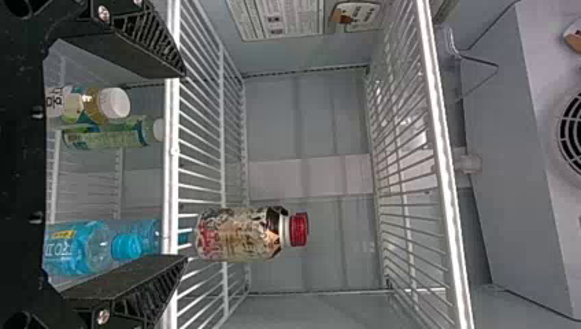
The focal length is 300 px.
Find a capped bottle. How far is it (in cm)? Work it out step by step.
Location: (243, 235)
Endpoints: (196, 236), (307, 232)
Size in the image = sqrt((307 - 196)**2 + (236 - 232)**2) = 111 px
True size ~ 13.1 cm
Distance from the camera = focal length * true size / size in the image = 300 * 13.1 / 111 = 35.4 cm
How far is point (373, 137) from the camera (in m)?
0.625
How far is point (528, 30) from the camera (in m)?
0.443
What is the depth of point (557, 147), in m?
0.406
